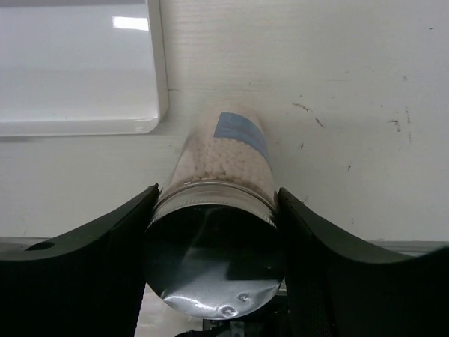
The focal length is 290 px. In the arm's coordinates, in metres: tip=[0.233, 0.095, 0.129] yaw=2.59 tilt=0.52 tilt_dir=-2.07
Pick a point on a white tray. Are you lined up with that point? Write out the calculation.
White tray: pixel (78, 67)
Where the gripper would land: (218, 194)
Error right in the image ~ -0.123 m
Error up in the image ~ 0.055 m
Image right, in the arm's axes = (cos(yaw), sin(yaw)) = (cos(2.59), sin(2.59)) = (-0.852, 0.524)
Image up, in the arm's axes = (-sin(yaw), cos(yaw)) = (-0.524, -0.852)
Move = error right * image right + error up * image up = -0.123 * (-0.852, 0.524) + 0.055 * (-0.524, -0.852) = (0.076, -0.111) m
Target = tip + move = (0.233, 0.095) + (0.076, -0.111) = (0.309, -0.016) m
Distance to move = sqrt(0.076**2 + (-0.111)**2) = 0.135 m
Lined up (within 0.02 m)? 0.135 >= 0.02, so no
